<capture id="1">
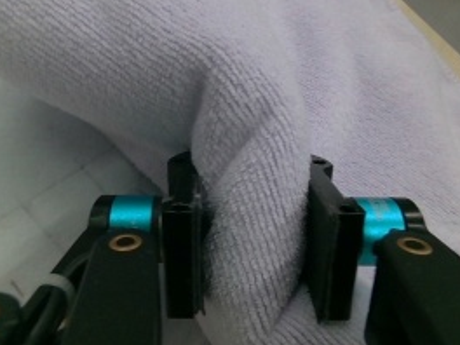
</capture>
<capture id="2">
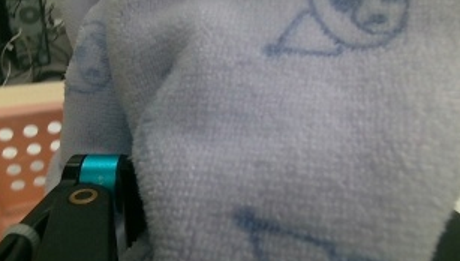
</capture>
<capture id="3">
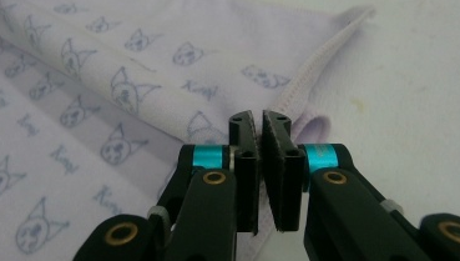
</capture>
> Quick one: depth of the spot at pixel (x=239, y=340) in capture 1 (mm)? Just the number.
76
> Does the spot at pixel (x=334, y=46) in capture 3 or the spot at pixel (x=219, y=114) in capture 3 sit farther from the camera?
spot at pixel (x=334, y=46) in capture 3
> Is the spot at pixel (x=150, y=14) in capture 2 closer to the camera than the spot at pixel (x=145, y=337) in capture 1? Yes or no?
no
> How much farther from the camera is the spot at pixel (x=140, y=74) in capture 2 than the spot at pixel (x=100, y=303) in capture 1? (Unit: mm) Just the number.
26
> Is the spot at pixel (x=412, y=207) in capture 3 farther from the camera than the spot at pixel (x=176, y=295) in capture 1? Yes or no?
yes
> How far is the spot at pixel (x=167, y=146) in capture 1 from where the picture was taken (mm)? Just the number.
85
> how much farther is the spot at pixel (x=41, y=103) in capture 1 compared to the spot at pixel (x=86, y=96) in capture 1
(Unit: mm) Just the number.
39
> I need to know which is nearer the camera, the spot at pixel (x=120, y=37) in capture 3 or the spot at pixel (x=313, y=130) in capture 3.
spot at pixel (x=313, y=130) in capture 3
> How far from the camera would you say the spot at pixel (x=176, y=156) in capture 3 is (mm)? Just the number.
156
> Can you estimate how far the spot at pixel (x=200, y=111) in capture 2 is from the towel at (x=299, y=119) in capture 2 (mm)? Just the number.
19
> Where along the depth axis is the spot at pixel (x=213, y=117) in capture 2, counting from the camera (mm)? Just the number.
63
